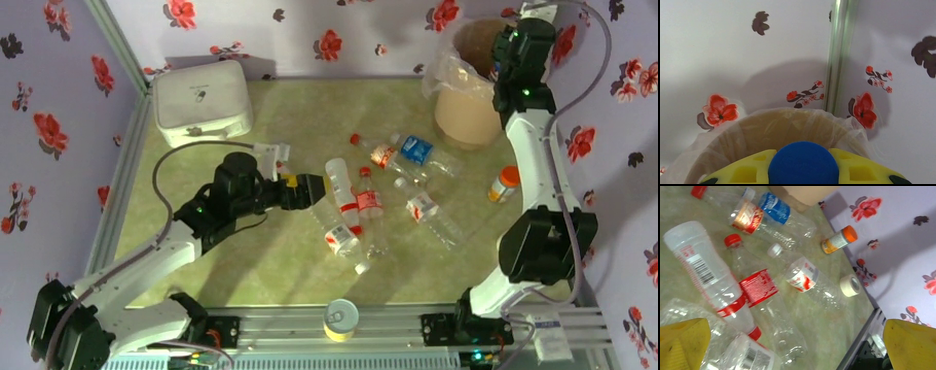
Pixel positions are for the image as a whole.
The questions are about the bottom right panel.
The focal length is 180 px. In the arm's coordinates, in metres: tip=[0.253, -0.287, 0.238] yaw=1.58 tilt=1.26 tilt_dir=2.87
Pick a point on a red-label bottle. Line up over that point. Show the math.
Red-label bottle: pixel (757, 288)
Where the gripper would land: (681, 358)
Gap right in the picture ≈ 0.061 m
Gap up in the picture ≈ 0.103 m
Picture right, in the arm's axes = (cos(yaw), sin(yaw)) = (cos(1.58), sin(1.58)) = (-0.009, 1.000)
Picture up, in the arm's axes = (-sin(yaw), cos(yaw)) = (-1.000, -0.009)
Move = gap right × picture right + gap up × picture up = 0.061 × (-0.009, 1.000) + 0.103 × (-1.000, -0.009) = (-0.104, 0.060) m
Target = tip + move = (0.253, -0.287) + (-0.104, 0.060) = (0.149, -0.227) m
Length of the move = √((-0.104)² + 0.060²) = 0.120 m
Already lined up (within 0.02 m)? 0.120 ≥ 0.02, so no
